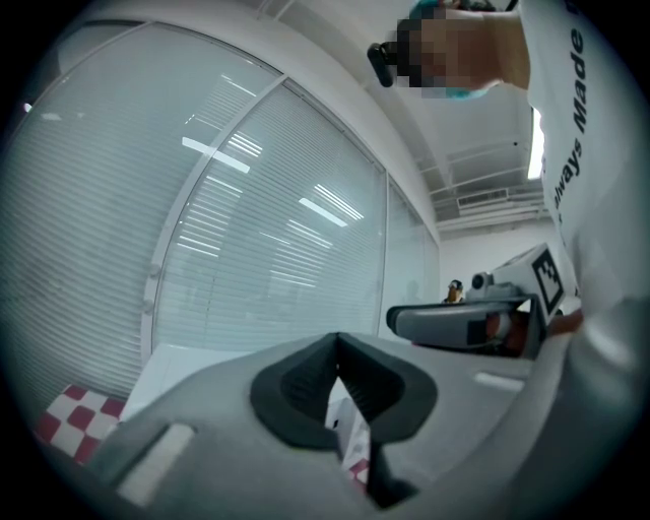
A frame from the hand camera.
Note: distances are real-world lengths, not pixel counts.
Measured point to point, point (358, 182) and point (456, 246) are 279.3 cm apart.
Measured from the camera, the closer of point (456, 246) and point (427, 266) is point (427, 266).
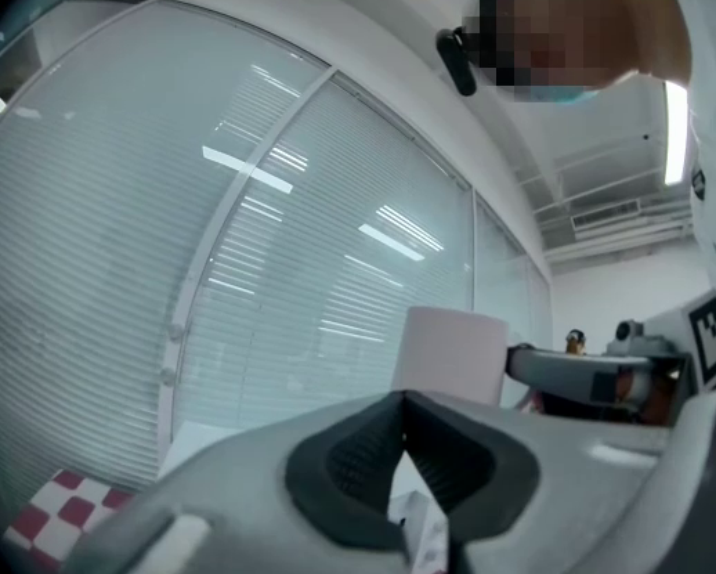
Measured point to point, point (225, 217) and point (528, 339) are 212.2 cm apart.
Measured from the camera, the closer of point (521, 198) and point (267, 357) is point (267, 357).
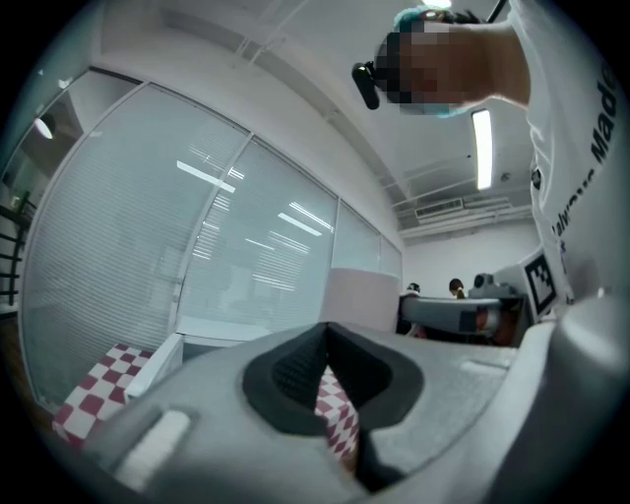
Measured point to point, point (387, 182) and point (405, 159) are 67.8 cm apart.
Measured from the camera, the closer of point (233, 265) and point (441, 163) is point (233, 265).
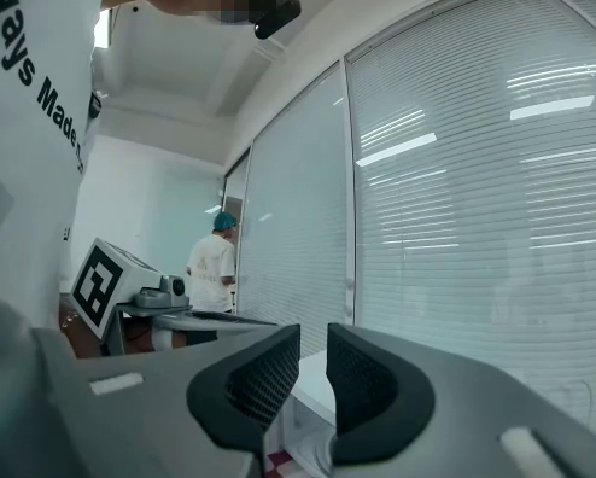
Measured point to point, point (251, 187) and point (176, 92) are 218.4 cm apart.
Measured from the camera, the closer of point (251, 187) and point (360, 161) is point (360, 161).
